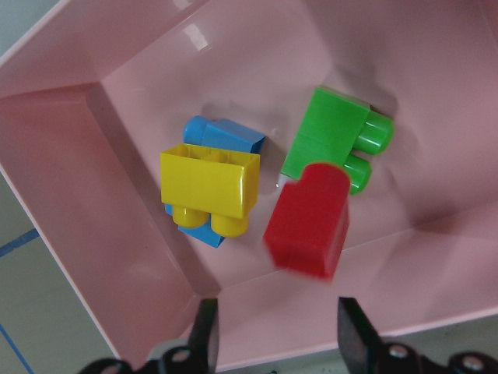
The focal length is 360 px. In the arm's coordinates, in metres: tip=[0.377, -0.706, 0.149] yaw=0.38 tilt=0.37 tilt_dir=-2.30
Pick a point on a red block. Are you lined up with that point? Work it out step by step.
Red block: pixel (305, 234)
Spot straight below the gripper: (300, 269)
Offset right in the image ≈ 0.003 m
Offset up in the image ≈ 0.024 m
Image right, in the arm's axes = (cos(yaw), sin(yaw)) = (cos(0.38), sin(0.38)) = (0.929, 0.371)
Image up, in the arm's axes = (-sin(yaw), cos(yaw)) = (-0.371, 0.929)
Move = offset right × image right + offset up × image up = 0.003 × (0.929, 0.371) + 0.024 × (-0.371, 0.929) = (-0.006, 0.023) m
Target = tip + move = (0.377, -0.706) + (-0.006, 0.023) = (0.371, -0.683) m
Length of the move = √((-0.006)² + 0.023²) = 0.024 m
Lined up (within 0.02 m)? 0.024 ≥ 0.02, so no
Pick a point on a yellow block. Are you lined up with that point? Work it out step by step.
Yellow block: pixel (205, 179)
Spot straight below the gripper: (300, 269)
Offset right in the image ≈ -0.070 m
Offset up in the image ≈ 0.042 m
Image right, in the arm's axes = (cos(yaw), sin(yaw)) = (cos(0.38), sin(0.38)) = (0.929, 0.371)
Image up, in the arm's axes = (-sin(yaw), cos(yaw)) = (-0.371, 0.929)
Move = offset right × image right + offset up × image up = -0.070 × (0.929, 0.371) + 0.042 × (-0.371, 0.929) = (-0.081, 0.013) m
Target = tip + move = (0.377, -0.706) + (-0.081, 0.013) = (0.296, -0.693) m
Length of the move = √((-0.081)² + 0.013²) = 0.082 m
Lined up (within 0.02 m)? 0.082 ≥ 0.02, so no
